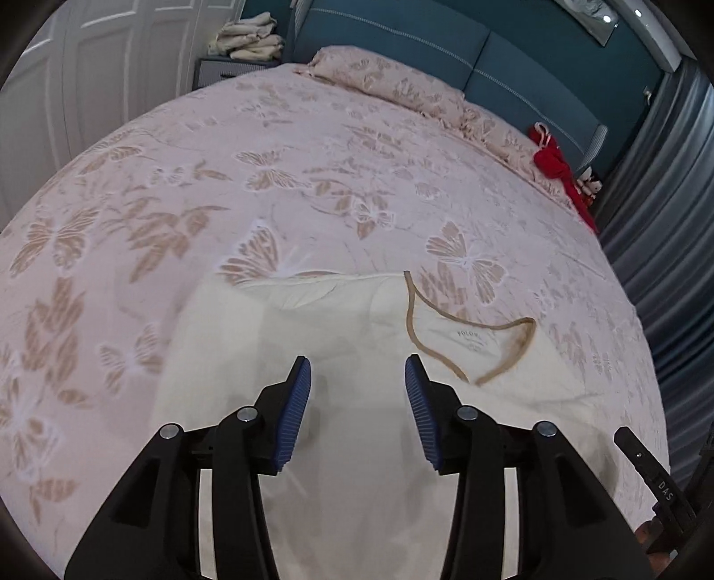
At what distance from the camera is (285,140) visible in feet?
1.383

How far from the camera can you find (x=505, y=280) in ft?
1.276

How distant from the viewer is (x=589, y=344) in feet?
1.296

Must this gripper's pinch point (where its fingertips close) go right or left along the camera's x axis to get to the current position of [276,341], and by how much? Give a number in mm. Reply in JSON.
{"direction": "left", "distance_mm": 56}

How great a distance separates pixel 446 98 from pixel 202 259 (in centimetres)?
112.7

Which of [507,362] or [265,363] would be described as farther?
[507,362]

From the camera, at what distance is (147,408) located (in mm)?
141

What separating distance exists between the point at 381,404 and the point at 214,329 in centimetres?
13.0

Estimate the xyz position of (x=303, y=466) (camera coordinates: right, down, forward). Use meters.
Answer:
(-0.034, 0.112, 0.146)

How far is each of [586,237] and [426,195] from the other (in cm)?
105.3

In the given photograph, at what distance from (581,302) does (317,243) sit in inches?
23.62

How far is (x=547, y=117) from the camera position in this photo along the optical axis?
103.7cm

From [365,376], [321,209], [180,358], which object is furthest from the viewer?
[321,209]

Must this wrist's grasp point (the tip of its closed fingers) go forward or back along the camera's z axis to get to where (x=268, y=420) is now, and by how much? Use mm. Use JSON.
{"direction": "back", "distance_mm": 57}

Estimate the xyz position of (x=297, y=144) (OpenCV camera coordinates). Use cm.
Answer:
(-10.3, -25.3, 42.5)

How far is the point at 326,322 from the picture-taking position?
0.677 ft

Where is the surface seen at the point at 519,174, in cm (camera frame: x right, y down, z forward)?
(68.9, -49.0, 94.8)

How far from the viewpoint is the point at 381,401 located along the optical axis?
187 mm

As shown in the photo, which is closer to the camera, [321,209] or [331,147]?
[321,209]

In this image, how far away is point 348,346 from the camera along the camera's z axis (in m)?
0.202

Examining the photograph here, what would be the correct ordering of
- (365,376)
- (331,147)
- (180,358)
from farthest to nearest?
1. (331,147)
2. (365,376)
3. (180,358)

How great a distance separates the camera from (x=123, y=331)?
162 millimetres

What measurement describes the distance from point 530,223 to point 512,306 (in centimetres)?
41.1

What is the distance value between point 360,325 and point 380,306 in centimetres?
2.6

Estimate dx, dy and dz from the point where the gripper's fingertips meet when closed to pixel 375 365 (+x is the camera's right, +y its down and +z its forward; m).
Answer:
(0.014, 0.022, 0.072)

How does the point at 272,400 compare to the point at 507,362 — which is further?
the point at 507,362

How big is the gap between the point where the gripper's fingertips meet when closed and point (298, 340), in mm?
74
